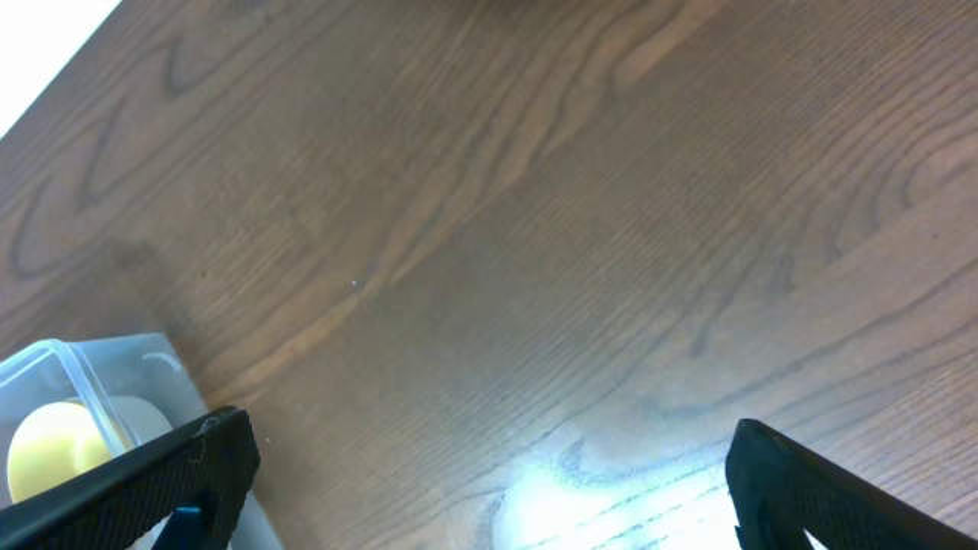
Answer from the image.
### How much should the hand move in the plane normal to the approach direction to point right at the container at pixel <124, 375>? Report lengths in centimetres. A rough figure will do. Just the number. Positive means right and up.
[-29, -16]

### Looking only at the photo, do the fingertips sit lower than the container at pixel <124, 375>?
yes

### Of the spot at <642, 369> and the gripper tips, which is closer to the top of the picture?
the spot at <642, 369>

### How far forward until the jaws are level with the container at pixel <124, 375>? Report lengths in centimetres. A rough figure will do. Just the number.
25

